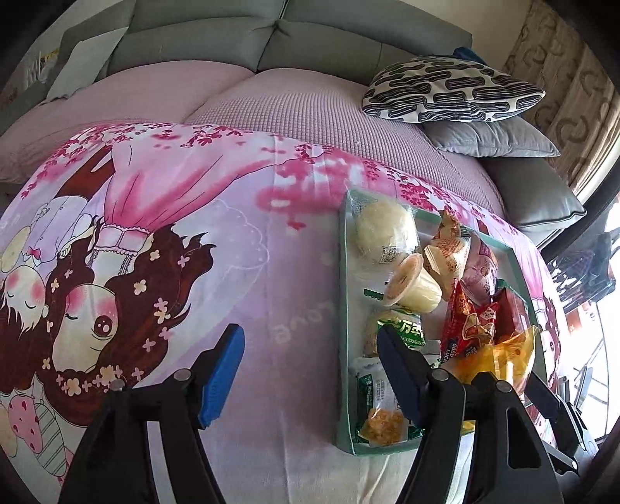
Input: Does this frame include the cloth? (yes/no)
Output: yes
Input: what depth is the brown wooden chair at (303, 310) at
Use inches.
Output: not in the image
Input: Which is nearer to us in this shot, pixel (414, 129) or pixel (259, 437)?
Output: pixel (259, 437)
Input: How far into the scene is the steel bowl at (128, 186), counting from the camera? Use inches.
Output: steel bowl not found
Input: Of pixel (134, 320) and pixel (235, 245), which one is farther from the camera?
Output: pixel (235, 245)
